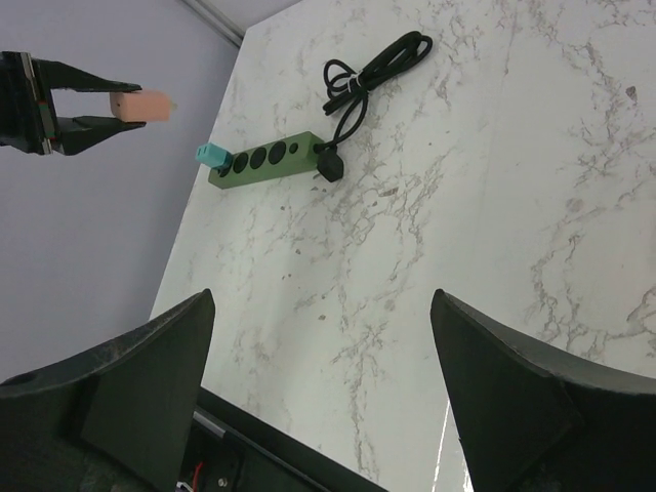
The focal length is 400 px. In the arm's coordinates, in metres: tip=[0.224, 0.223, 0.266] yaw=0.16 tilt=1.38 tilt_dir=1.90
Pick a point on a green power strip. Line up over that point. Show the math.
Green power strip: at (290, 156)
Going straight down, the gripper lands at: (522, 374)
Error right in the image ≈ -0.233 m
Error up in the image ≈ 0.312 m
Image right, in the arm's axes = (cos(yaw), sin(yaw)) = (cos(0.16), sin(0.16)) = (0.987, 0.159)
Image up, in the arm's axes = (-sin(yaw), cos(yaw)) = (-0.159, 0.987)
Move = error right × image right + error up × image up = -0.233 × (0.987, 0.159) + 0.312 × (-0.159, 0.987) = (-0.280, 0.271) m
Target = tip + move = (0.224, 0.223) + (-0.280, 0.271) = (-0.056, 0.494) m
Distance to move = √((-0.280)² + 0.271²) = 0.390 m
Lined up to begin with (within 0.02 m)? 0.390 ≥ 0.02, so no
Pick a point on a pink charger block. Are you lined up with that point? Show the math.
Pink charger block: at (141, 105)
Going straight down, the gripper lands at: (522, 374)
Error right in the image ≈ -0.224 m
Error up in the image ≈ 0.243 m
Image right, in the arm's axes = (cos(yaw), sin(yaw)) = (cos(0.16), sin(0.16)) = (0.987, 0.159)
Image up, in the arm's axes = (-sin(yaw), cos(yaw)) = (-0.159, 0.987)
Move = error right × image right + error up × image up = -0.224 × (0.987, 0.159) + 0.243 × (-0.159, 0.987) = (-0.260, 0.204) m
Target = tip + move = (0.224, 0.223) + (-0.260, 0.204) = (-0.036, 0.427) m
Distance to move = √((-0.260)² + 0.204²) = 0.330 m
Lined up (within 0.02 m)? 0.330 ≥ 0.02, so no
